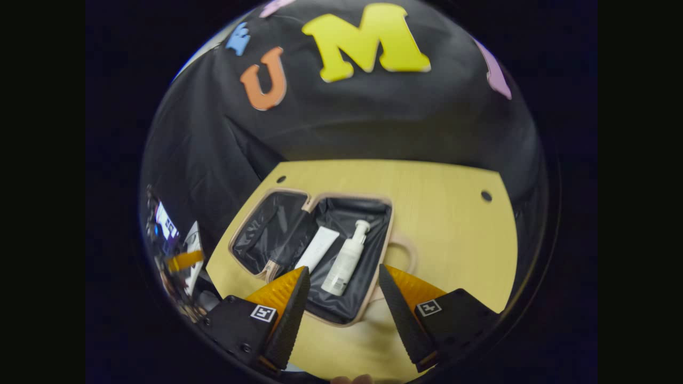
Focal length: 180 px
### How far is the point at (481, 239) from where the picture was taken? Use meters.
It's roughly 0.324 m from the lens.

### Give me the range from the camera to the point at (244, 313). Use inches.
I'd estimate 2.5 in.

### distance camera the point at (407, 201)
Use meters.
It's 0.481 m away.

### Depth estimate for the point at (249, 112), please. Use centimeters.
Roughly 48.1 cm from the viewpoint.

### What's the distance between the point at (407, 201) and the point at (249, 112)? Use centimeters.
Estimated: 64.0 cm.

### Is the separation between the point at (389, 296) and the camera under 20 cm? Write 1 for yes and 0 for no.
1

